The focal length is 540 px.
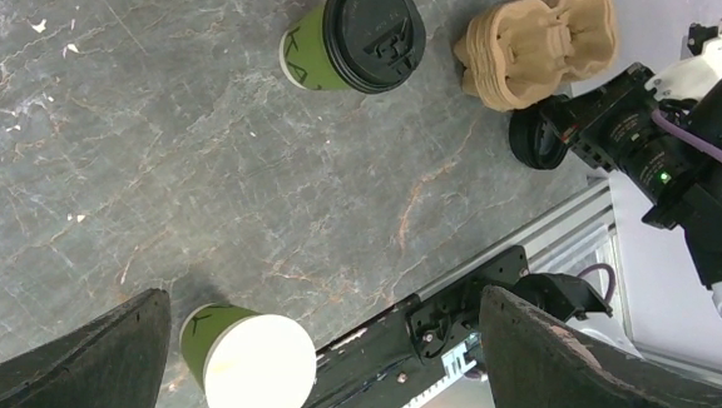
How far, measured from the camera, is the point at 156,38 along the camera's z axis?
1.431ft

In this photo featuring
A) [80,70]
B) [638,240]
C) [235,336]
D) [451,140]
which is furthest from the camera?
[638,240]

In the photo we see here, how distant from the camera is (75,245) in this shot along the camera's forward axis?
0.408m

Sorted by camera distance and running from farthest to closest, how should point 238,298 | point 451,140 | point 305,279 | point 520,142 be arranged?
point 520,142 → point 451,140 → point 305,279 → point 238,298

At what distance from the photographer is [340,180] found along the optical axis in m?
0.547

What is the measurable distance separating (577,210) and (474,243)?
20.5 centimetres

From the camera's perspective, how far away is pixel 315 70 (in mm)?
452

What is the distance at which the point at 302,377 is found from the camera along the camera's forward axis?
1.330 feet

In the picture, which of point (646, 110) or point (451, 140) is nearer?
point (646, 110)

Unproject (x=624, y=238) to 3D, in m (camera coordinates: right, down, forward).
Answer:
(0.396, 0.053, 0.835)

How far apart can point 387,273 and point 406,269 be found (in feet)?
0.088

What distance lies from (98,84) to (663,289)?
2.602 feet

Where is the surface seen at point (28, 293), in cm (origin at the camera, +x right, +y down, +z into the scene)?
(-25.2, 6.8, 39.1)

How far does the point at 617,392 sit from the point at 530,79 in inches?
22.77

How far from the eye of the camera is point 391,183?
585mm

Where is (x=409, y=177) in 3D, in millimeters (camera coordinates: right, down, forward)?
(51, -29, 599)

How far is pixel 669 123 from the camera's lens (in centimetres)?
48.5

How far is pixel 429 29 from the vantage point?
60.3cm

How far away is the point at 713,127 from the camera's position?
45.1cm

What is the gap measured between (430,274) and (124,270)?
0.337 metres

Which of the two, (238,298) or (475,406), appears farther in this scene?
(475,406)

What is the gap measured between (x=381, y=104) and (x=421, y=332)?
25.8 cm

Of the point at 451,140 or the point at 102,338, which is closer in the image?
the point at 102,338
